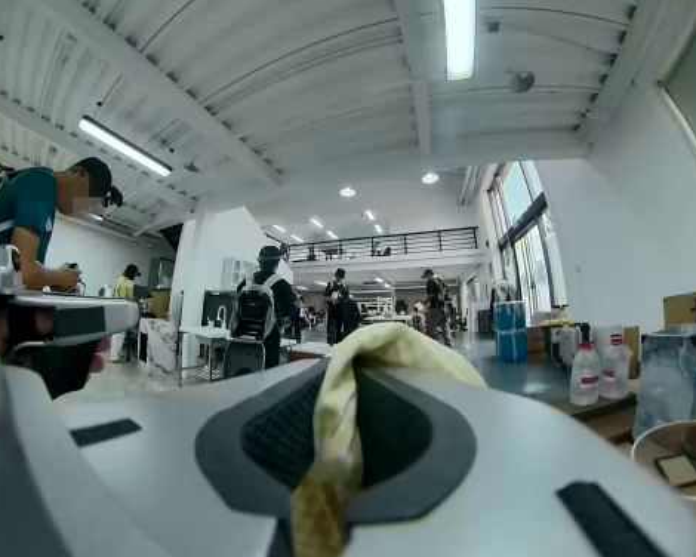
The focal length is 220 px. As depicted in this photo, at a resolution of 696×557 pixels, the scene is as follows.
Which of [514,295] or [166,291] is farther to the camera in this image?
[514,295]

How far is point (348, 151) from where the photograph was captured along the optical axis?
2.320 metres

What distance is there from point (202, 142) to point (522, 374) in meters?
4.631

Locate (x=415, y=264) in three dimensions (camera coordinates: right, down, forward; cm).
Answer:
(187.6, -37.1, 609.4)

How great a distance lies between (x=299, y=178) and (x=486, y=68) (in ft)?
7.603

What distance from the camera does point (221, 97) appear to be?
1445 millimetres

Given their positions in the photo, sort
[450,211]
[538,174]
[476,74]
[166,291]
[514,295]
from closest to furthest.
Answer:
[476,74] → [538,174] → [166,291] → [514,295] → [450,211]

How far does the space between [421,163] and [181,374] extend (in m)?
3.970

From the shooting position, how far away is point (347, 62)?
1240 millimetres

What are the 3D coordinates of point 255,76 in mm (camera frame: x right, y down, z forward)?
(-751, -1608, 1296)

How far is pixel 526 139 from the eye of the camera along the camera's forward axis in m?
1.761

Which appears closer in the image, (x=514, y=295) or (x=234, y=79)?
(x=234, y=79)

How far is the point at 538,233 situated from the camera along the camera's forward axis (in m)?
3.658

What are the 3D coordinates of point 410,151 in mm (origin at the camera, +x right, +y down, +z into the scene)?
(705, -1379, 2180)

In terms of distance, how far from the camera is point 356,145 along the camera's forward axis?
7.289 ft

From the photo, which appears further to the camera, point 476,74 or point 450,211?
point 450,211

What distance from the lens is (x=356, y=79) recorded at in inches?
54.78

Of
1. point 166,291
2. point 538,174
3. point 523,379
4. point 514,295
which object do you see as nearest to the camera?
point 523,379

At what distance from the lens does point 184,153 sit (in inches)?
83.38

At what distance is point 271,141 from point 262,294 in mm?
1678

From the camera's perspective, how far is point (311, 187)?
8.574 ft

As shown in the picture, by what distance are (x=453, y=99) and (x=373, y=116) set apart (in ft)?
2.487

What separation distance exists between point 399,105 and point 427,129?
34.2 cm
